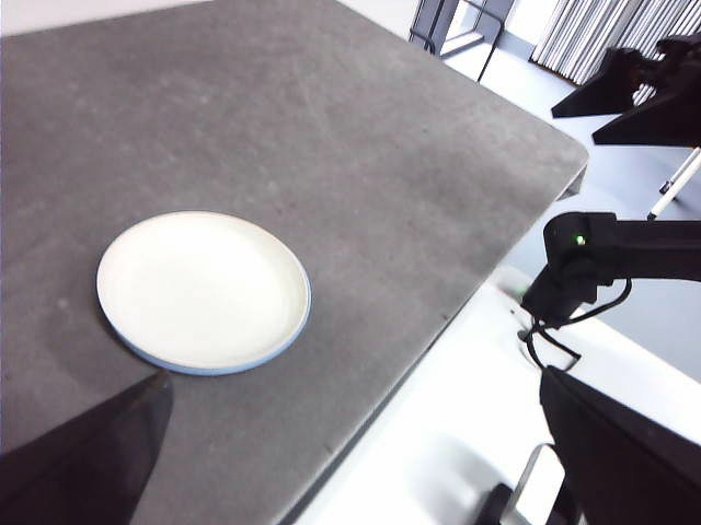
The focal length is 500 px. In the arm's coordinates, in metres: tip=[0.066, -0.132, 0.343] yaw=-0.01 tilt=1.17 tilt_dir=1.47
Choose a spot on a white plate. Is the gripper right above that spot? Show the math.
White plate: pixel (199, 287)
Spot straight below the gripper: below the picture
Offset right in the picture: about -0.108 m
Offset up in the picture: about 0.296 m
Picture right, in the arm's axes = (cos(yaw), sin(yaw)) = (cos(-0.01), sin(-0.01)) = (1.000, -0.010)
Picture up, in the arm's axes = (-sin(yaw), cos(yaw)) = (0.010, 1.000)
Move = offset right * picture right + offset up * picture up = -0.108 * (1.000, -0.010) + 0.296 * (0.010, 1.000) = (-0.105, 0.297) m
New position = tip + move = (0.066, -0.132) + (-0.105, 0.297) = (-0.039, 0.165) m
Distance to move = sqrt((-0.105)^2 + 0.297^2) = 0.315 m
Lined up (within 0.02 m)? 0.315 >= 0.02, so no
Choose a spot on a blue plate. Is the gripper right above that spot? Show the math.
Blue plate: pixel (287, 338)
Spot straight below the gripper: below the picture
Offset right in the picture: about -0.008 m
Offset up in the picture: about 0.242 m
Picture right, in the arm's axes = (cos(yaw), sin(yaw)) = (cos(-0.01), sin(-0.01)) = (1.000, -0.010)
Picture up, in the arm's axes = (-sin(yaw), cos(yaw)) = (0.010, 1.000)
Move = offset right * picture right + offset up * picture up = -0.008 * (1.000, -0.010) + 0.242 * (0.010, 1.000) = (-0.006, 0.242) m
New position = tip + move = (0.066, -0.132) + (-0.006, 0.242) = (0.060, 0.110) m
Distance to move = sqrt((-0.006)^2 + 0.242^2) = 0.242 m
Lined up (within 0.02 m)? 0.242 >= 0.02, so no
